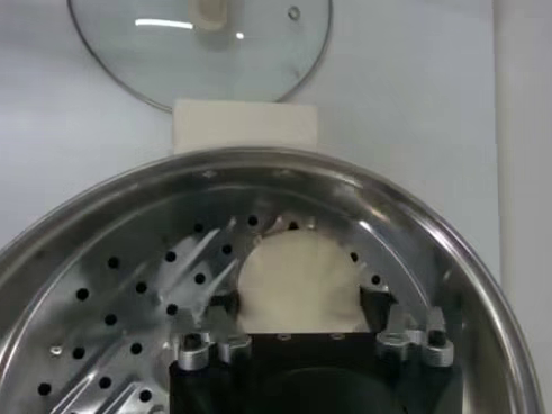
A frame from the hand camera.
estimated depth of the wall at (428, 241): 230 millimeters
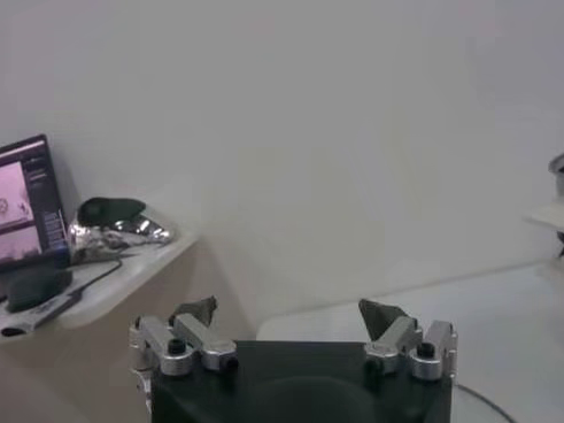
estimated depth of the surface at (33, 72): 718 millimeters
